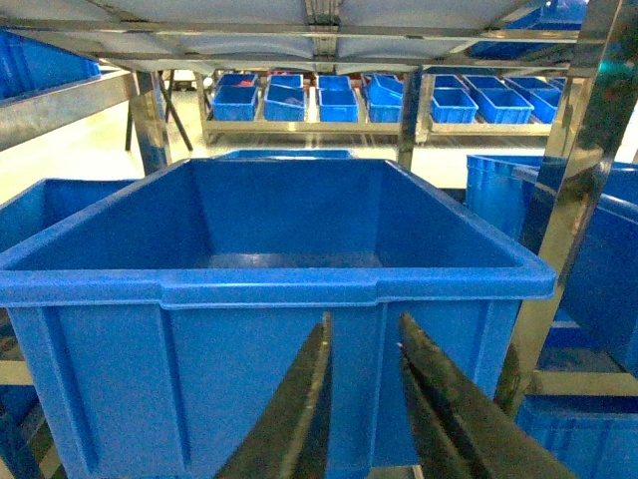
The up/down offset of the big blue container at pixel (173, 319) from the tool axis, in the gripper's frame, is 83 millimeters down.
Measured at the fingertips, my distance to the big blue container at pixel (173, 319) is 165 millimeters.
